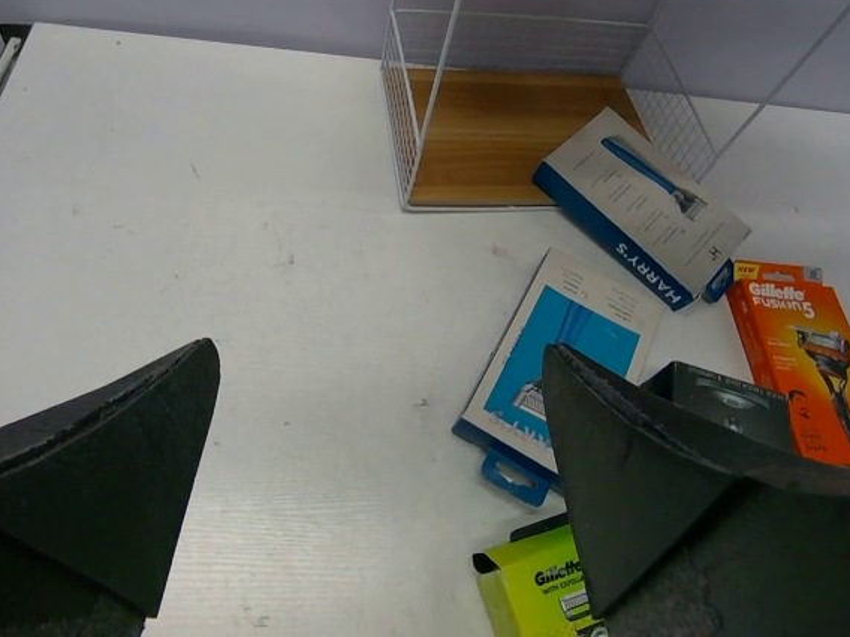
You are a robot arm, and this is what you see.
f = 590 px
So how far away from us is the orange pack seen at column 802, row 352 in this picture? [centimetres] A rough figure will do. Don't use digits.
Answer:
Fifty-two centimetres
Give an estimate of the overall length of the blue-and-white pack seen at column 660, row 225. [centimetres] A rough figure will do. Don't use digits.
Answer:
Eighteen centimetres
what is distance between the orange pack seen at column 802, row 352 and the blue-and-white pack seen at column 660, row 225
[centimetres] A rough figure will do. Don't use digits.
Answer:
Seventeen centimetres
